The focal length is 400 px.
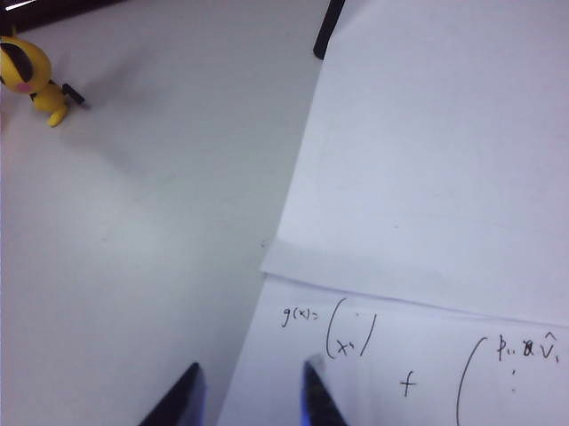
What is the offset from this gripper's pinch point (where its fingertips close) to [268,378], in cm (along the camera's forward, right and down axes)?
(4.6, 0.1, 2.1)

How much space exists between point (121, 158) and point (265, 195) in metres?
0.092

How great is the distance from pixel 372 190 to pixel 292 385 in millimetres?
85

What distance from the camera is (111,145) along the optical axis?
0.231m

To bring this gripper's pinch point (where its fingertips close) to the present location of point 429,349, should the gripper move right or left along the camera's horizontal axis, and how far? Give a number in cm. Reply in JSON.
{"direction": "right", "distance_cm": 5.5}

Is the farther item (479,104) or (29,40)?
(29,40)

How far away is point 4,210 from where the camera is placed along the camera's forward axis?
22.1cm

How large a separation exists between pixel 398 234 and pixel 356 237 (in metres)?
0.016

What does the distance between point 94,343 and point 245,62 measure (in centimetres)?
17.3

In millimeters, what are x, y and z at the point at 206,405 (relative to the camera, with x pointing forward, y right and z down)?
(141, -29, 67)

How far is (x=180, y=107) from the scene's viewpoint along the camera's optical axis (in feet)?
0.773

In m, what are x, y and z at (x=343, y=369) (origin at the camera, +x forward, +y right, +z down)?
(0.137, 0.018, 0.054)

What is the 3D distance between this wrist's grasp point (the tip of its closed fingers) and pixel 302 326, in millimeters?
55

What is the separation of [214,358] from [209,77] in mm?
168

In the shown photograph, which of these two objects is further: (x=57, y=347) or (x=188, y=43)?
(x=188, y=43)

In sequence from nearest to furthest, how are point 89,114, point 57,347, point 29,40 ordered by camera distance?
point 57,347 < point 89,114 < point 29,40

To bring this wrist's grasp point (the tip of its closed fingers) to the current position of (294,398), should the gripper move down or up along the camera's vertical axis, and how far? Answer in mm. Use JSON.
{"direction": "down", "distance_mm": 26}

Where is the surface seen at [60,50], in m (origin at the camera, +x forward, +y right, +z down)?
(0.307, -0.173, -0.122)

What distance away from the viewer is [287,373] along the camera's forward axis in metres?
0.141

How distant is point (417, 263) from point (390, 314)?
0.023m

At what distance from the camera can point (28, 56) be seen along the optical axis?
8.72 inches

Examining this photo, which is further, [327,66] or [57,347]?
[327,66]

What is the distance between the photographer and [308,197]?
0.591ft

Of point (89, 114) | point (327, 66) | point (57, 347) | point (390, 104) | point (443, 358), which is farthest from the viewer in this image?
point (89, 114)

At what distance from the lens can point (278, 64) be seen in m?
0.238

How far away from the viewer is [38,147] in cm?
24.5

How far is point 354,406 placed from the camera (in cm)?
13.1
